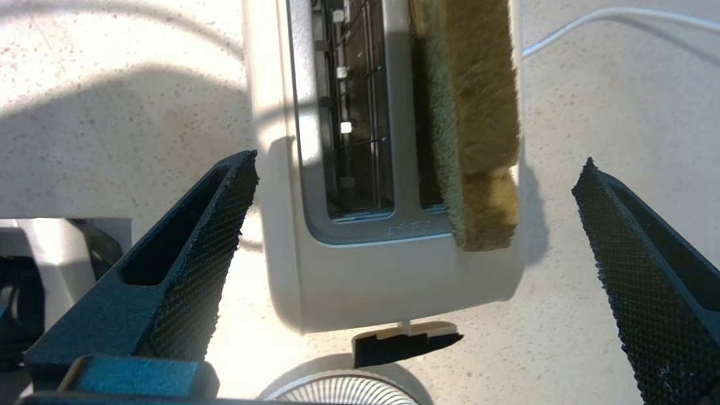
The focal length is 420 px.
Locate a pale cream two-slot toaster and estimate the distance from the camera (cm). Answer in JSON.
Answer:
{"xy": [298, 271], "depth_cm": 17.7}

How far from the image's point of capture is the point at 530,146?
0.379 meters

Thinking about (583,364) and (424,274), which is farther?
(583,364)

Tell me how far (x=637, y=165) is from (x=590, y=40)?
132 mm

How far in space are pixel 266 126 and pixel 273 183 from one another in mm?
23

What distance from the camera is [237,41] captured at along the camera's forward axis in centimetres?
31.9

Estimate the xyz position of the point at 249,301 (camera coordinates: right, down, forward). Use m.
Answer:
(-0.087, 0.078, 0.338)

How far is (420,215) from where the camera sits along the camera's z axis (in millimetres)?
191

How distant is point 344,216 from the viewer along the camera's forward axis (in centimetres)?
18.8

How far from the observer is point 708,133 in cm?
42.4

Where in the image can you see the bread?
[472, 109]

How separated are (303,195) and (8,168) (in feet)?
0.800

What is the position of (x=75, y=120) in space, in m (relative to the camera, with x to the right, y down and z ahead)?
(-0.199, -0.058, 0.302)

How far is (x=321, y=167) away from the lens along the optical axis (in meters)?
0.181

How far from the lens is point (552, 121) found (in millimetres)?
382

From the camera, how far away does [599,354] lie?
41.4 centimetres

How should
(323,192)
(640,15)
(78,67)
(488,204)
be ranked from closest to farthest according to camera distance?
(488,204), (323,192), (78,67), (640,15)

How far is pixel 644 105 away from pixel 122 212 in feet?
1.556

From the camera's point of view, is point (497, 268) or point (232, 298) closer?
point (497, 268)
